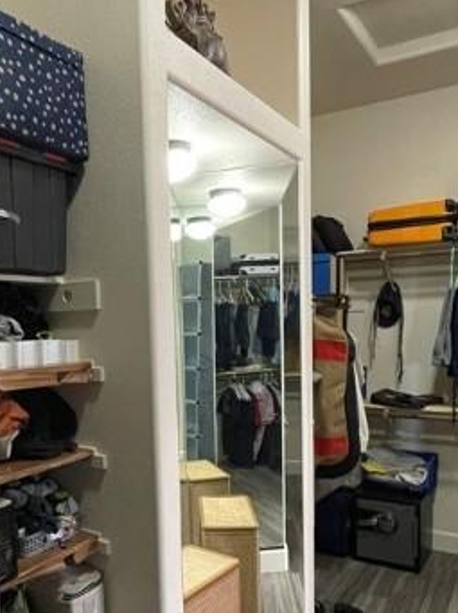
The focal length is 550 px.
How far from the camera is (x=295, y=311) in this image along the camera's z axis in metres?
2.42

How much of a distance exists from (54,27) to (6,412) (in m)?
1.02

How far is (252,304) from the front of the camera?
103 inches

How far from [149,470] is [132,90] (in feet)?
3.08

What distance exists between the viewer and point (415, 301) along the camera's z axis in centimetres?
368

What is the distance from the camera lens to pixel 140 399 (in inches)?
53.8

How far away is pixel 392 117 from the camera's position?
3.79 m

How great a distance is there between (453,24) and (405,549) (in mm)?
2734

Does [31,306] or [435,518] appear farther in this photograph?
[435,518]

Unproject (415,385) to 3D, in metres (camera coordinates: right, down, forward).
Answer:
(1.16, 0.54, 3.65)

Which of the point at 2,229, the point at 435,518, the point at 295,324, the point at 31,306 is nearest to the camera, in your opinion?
the point at 2,229

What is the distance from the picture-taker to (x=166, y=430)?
1383 millimetres

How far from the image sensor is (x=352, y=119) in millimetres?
3902

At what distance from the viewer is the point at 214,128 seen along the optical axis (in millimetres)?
1913

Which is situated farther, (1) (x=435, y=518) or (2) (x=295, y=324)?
(1) (x=435, y=518)

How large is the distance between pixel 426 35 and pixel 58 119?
2.42 m

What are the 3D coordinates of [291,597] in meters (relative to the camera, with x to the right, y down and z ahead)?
(0.26, 1.27, 2.30)

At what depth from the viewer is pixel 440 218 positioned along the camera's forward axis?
3400 millimetres

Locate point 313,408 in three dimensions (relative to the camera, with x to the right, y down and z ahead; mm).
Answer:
(379, 502, 2628)

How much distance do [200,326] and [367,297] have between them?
1463 millimetres

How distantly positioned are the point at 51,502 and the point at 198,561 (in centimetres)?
84

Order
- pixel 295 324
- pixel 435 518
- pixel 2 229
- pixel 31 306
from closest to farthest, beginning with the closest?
pixel 2 229
pixel 31 306
pixel 295 324
pixel 435 518

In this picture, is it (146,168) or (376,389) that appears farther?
(376,389)
